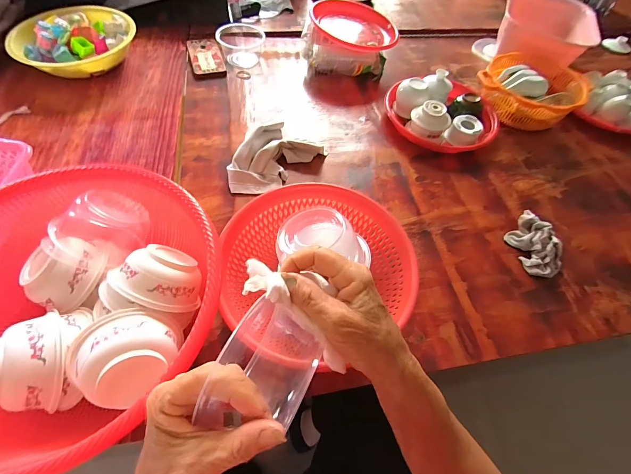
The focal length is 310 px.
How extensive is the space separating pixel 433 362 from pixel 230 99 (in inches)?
25.88

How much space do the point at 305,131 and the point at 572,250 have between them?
558 millimetres

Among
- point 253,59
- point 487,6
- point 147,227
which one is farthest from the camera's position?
point 487,6

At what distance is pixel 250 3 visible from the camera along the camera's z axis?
903 mm

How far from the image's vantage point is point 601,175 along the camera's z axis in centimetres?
62.7

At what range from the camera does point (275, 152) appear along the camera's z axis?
592mm

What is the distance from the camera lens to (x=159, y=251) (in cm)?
39.1

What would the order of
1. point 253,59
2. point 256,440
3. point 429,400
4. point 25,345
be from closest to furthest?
point 256,440
point 429,400
point 25,345
point 253,59

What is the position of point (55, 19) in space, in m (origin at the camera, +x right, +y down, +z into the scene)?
(-0.572, -0.476, 0.676)

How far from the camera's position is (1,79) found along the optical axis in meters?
0.679

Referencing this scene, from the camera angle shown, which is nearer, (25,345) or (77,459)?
(77,459)

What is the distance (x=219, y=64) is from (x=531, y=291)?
0.819 meters

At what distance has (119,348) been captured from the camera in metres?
0.314

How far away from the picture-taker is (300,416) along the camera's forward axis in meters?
0.747

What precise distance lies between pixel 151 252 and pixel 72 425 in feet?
0.742

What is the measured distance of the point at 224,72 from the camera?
74.9 cm

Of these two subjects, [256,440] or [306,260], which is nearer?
[256,440]

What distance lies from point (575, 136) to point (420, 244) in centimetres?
50.6

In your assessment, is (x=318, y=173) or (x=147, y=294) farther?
(x=318, y=173)

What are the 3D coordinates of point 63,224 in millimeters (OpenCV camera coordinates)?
(-323, -16, 393)

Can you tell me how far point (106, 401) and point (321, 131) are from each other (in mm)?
585

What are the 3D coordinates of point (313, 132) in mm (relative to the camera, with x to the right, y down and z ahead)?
(-5, -230, 677)

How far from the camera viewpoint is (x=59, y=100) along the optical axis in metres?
0.670
